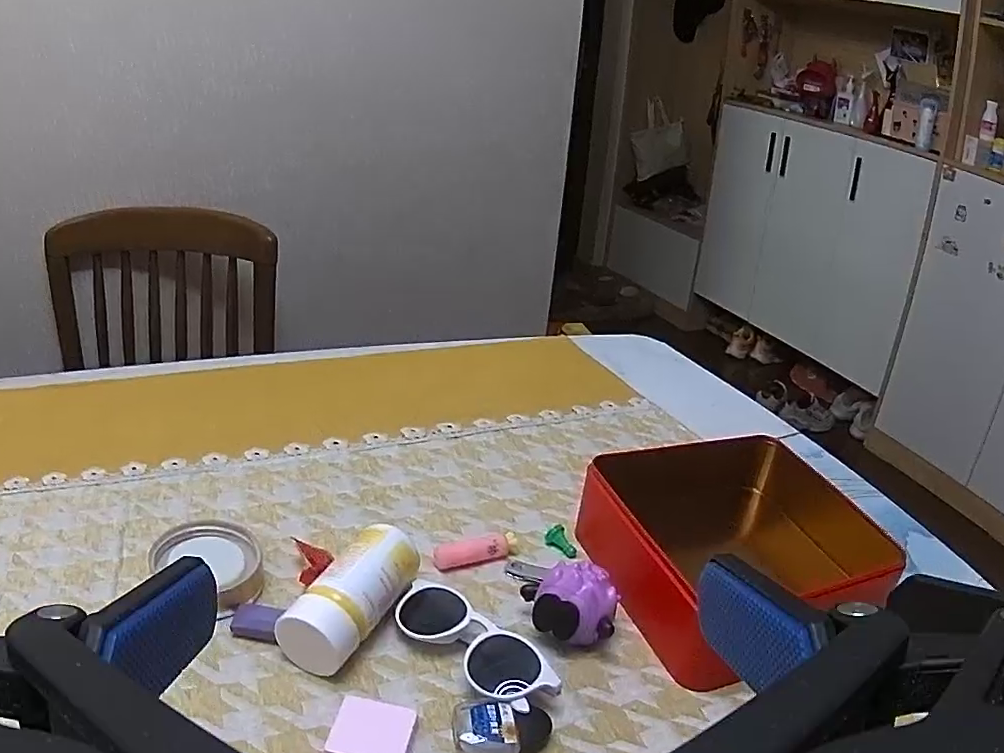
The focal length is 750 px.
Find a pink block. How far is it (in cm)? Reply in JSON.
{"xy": [369, 735], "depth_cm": 36.4}
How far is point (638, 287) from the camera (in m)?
3.282
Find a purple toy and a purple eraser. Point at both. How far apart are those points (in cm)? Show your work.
Purple toy: pixel (575, 600), depth ≈ 43.5 cm
Purple eraser: pixel (253, 618), depth ≈ 43.2 cm
Offset across the image ≈ 19.6 cm
Depth offset = 43.5 - 43.2 = 0.3 cm
Total distance = √(offset across the image² + depth offset²) = √(19.6² + 0.3²) = 19.6 cm
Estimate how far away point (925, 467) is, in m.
2.001
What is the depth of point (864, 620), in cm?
8.8
